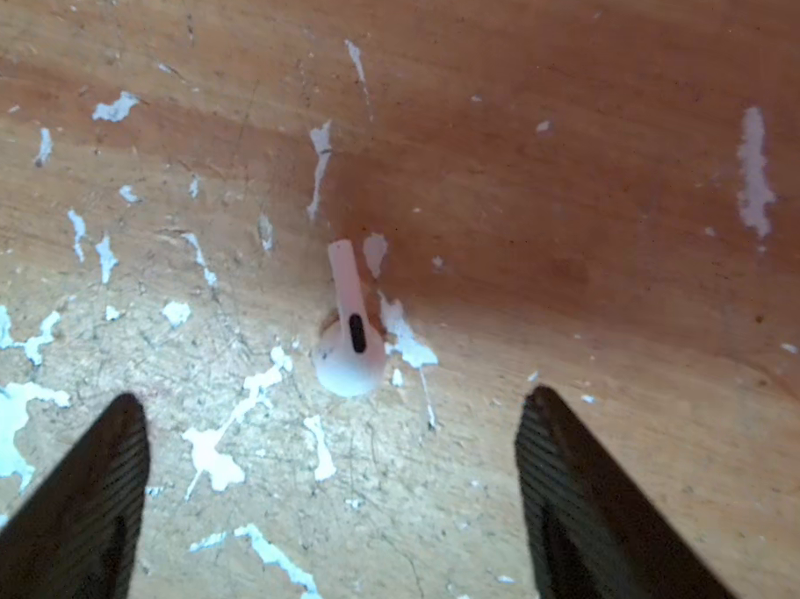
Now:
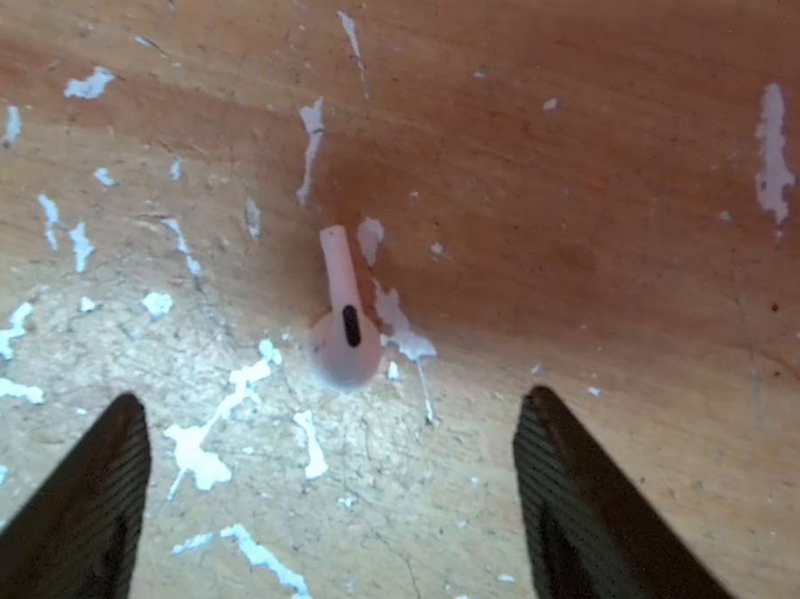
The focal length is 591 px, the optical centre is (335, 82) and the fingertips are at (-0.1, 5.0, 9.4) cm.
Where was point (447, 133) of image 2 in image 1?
[446, 153]
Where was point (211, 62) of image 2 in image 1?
[227, 87]
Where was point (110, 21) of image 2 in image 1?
[134, 50]
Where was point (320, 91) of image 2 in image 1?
[328, 114]
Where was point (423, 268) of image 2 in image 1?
[425, 280]
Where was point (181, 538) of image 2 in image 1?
[197, 537]
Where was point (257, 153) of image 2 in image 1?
[270, 171]
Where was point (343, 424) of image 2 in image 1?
[350, 428]
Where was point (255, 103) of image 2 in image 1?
[268, 126]
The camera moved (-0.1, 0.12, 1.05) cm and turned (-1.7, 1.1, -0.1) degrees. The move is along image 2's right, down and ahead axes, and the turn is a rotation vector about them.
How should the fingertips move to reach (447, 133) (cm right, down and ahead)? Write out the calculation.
Match in image 1: (446, 153)
Lens distortion: small
With the camera's turn undone = (446, 153) rotated by (1.7, -1.1, 0.1) degrees = (434, 135)
Parallax in x = 434 − 447 = -13 px
Pixels from centre = 434 − 335 = 99 px
Depth = (focal length × move right − pixels from centre × move ahead) ÷ parallax = (591 × (-0.1) − 99 × 1.05) ÷ (-13) = (-59.1 − 103.95) ÷ (-13) = -163.05 ÷ (-13) = 12.5 cm
Right of the camera = (x − centre x) × depth ÷ focal length = (447 − 335) × 12.5 ÷ 591 = 2.4 cm
Down from the camera = (y − centre y) × depth ÷ focal length = (133 − 82) × 12.5 ÷ 591 = 1.1 cm
Offset = (right, down, depth) − fingertips = (2.4, 1.1, 12.5) − (-0.1, 5.0, 9.4) = (2.5, -3.9, 3.1) cm
If I closed now, would that point be between the fingertips? no
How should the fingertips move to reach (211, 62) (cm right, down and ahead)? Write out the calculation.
Match in image 1: (227, 87)
Lens distortion: small
With the camera's turn undone = (227, 87) rotated by (1.7, -1.1, 0.1) degrees = (215, 69)
Parallax in y = 69 − 62 = 7 px, too small to triangulate
Estimated depth ≈ 13.5 cm
Right of the camera = (x − centre x) × depth ÷ focal length = (211 − 335) × 13.5 ÷ 591 = -2.8 cm
Down from the camera = (y − centre y) × depth ÷ focal length = (62 − 82) × 13.5 ÷ 591 = -0.5 cm
Offset = (right, down, depth) − fingertips = (-2.8, -0.5, 13.5) − (-0.1, 5.0, 9.4) = (-2.7, -5.5, 4.1) cm
If I closed now, would that point be between the fingertips? no
